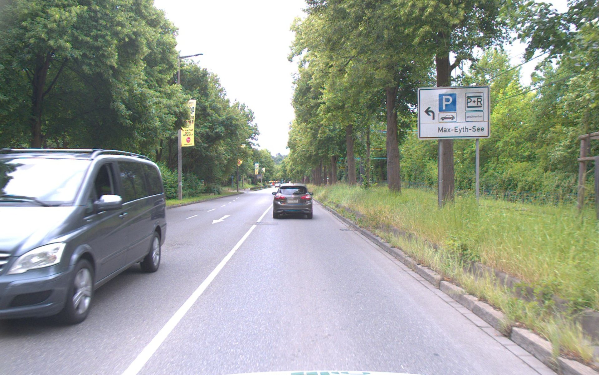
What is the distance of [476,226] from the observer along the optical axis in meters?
8.42

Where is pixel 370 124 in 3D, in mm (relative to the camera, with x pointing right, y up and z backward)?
(3806, 3317, -29210)

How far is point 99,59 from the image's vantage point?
60.0ft

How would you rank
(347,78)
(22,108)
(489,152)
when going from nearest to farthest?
(22,108), (347,78), (489,152)

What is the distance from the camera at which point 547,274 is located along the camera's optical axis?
18.6 ft

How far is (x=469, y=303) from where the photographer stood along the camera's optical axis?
6.49 metres

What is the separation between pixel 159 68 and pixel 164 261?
2117cm

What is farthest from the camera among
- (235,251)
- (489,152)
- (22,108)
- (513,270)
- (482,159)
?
(489,152)

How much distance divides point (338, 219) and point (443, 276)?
46.2 ft

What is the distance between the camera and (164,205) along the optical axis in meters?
9.28

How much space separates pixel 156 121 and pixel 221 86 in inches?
1911

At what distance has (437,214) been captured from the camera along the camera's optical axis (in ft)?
35.9

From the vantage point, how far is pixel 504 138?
4571cm

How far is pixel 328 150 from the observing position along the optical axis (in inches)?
2090

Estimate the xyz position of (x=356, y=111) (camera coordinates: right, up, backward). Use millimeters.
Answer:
(3469, 4606, -33512)

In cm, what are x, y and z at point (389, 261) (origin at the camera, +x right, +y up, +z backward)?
(169, -147, -1004)

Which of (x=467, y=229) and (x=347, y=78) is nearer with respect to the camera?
(x=467, y=229)

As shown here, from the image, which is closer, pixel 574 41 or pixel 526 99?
pixel 574 41

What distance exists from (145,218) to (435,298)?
453cm

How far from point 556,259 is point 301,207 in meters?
15.9

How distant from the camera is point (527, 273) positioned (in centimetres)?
613

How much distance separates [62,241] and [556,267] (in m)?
5.51
